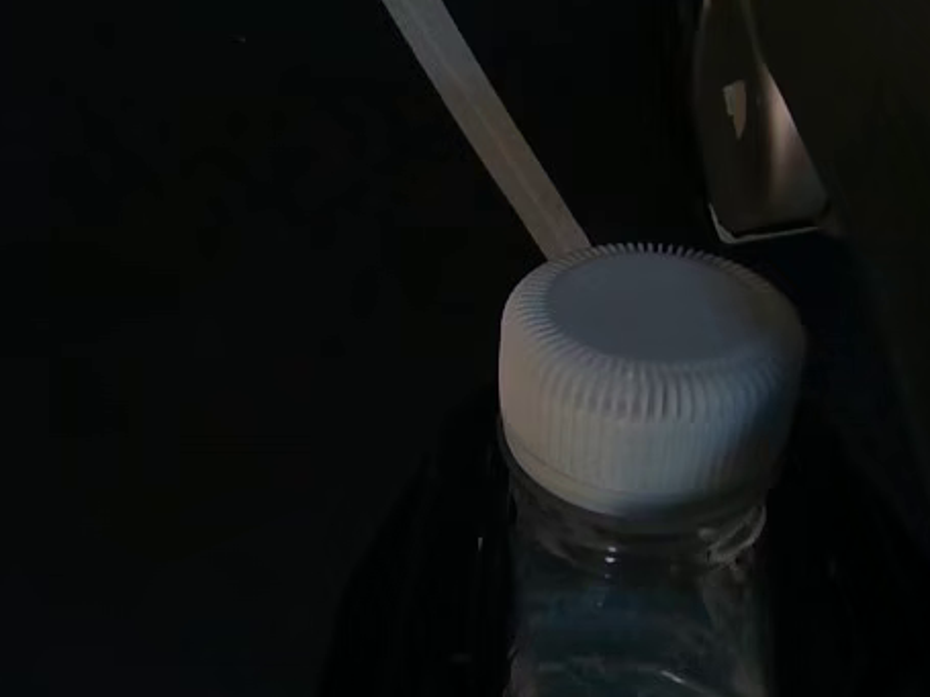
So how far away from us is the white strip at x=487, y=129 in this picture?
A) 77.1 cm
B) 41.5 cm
B) 41.5 cm
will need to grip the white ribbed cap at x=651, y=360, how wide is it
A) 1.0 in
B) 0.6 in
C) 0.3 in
A) 1.0 in
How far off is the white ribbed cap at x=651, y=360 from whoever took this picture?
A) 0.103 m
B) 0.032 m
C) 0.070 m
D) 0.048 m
C) 0.070 m
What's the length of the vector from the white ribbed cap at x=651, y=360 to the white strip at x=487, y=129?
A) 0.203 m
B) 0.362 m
B) 0.362 m
